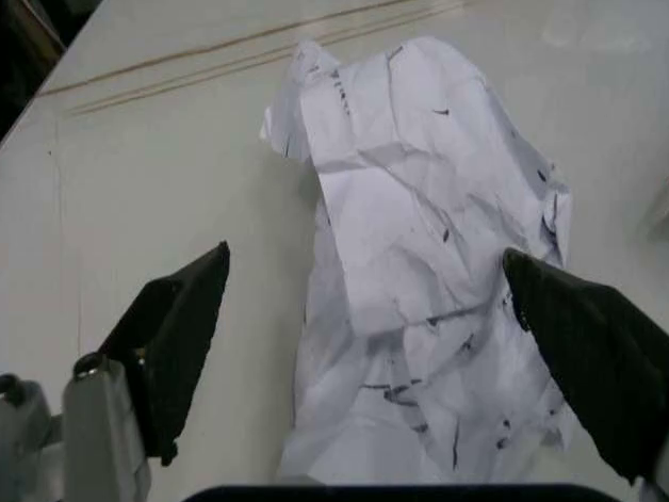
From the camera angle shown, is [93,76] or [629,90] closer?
[629,90]

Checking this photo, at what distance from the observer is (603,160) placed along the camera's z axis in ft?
0.545

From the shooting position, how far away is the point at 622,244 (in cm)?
14.5

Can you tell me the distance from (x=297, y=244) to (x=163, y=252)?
0.234 feet

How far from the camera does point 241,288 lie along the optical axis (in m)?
0.160

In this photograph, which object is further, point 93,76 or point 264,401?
point 93,76

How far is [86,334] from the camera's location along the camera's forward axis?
0.160 meters

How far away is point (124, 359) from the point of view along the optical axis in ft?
0.243

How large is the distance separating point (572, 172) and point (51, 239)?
27.8 cm

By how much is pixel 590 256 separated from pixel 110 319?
216mm

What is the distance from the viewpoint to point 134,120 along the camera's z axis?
23.7cm

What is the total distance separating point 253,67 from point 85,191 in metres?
0.125

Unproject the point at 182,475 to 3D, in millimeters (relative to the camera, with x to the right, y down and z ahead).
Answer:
(-56, 62, 125)

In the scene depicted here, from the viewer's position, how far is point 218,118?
0.224 meters

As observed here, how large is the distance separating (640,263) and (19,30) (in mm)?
2096

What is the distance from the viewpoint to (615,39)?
20.7 cm

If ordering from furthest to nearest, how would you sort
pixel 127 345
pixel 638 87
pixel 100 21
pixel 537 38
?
1. pixel 100 21
2. pixel 537 38
3. pixel 638 87
4. pixel 127 345

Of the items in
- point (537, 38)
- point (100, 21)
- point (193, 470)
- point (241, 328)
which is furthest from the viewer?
point (100, 21)

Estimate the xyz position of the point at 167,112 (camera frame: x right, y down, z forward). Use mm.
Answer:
(-115, -72, 236)

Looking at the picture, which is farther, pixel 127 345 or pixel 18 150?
pixel 18 150

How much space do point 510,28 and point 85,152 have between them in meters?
0.290

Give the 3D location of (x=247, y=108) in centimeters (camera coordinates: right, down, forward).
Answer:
(-5.7, -7.1, 22.6)

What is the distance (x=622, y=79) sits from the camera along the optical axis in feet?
0.624
